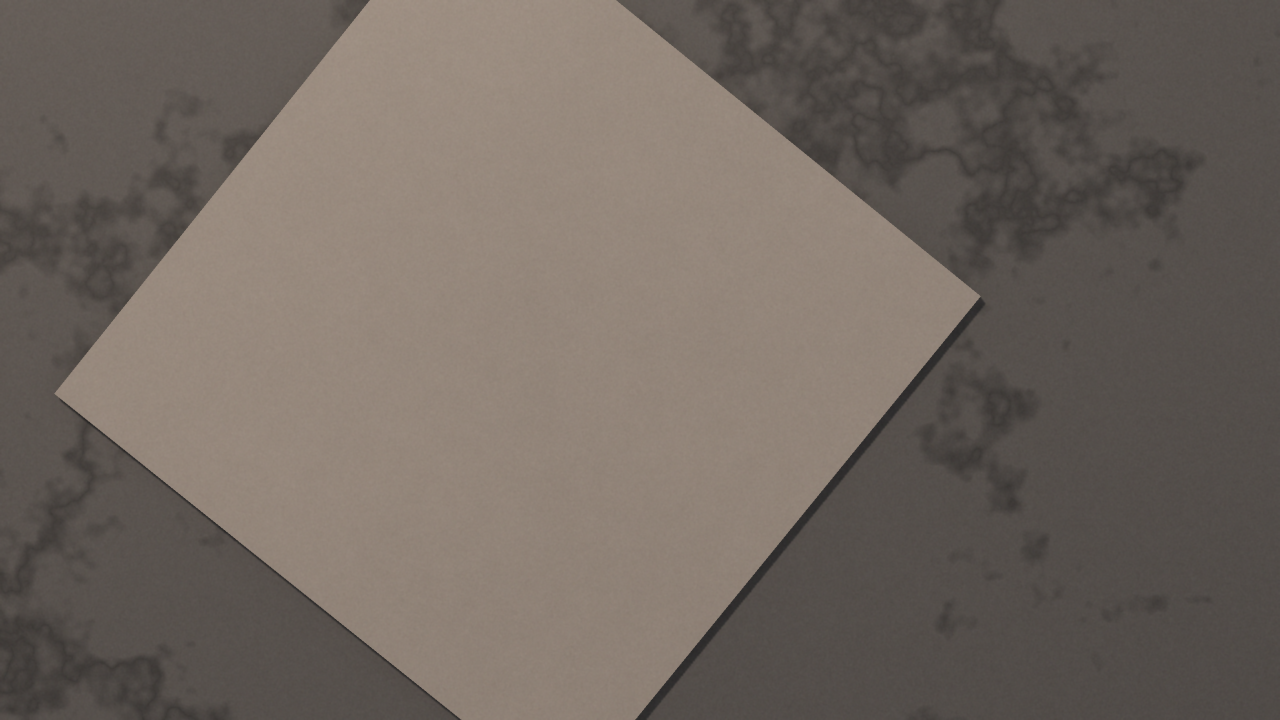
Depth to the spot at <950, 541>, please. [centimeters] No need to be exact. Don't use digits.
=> Sixty-nine centimetres.
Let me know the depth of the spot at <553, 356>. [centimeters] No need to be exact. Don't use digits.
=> Sixty-nine centimetres.
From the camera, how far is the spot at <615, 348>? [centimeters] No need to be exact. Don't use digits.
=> Sixty-nine centimetres.
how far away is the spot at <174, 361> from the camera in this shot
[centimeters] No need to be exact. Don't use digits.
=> Sixty-nine centimetres.
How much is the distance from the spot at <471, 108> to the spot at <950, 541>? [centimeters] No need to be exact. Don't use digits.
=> Eleven centimetres.
